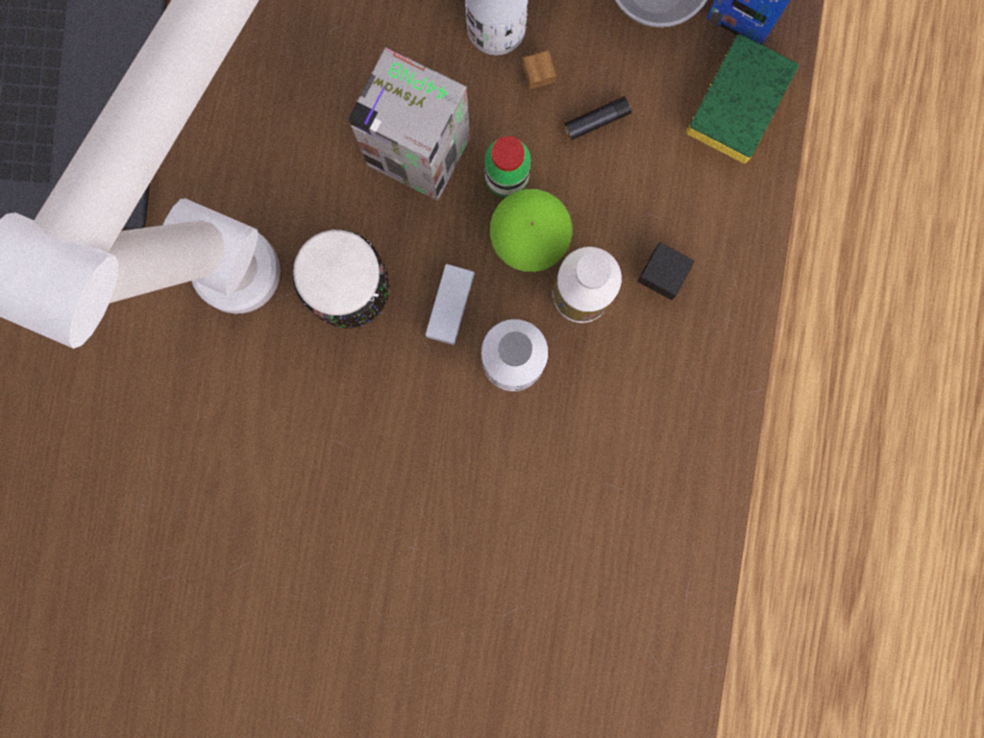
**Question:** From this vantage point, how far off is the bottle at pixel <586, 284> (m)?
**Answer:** Around 1.27 m

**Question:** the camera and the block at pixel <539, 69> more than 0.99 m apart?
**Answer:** Yep

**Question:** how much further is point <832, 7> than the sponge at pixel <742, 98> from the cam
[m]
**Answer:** Around 1.00 m

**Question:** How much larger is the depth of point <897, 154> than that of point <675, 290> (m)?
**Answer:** Around 1.00 m

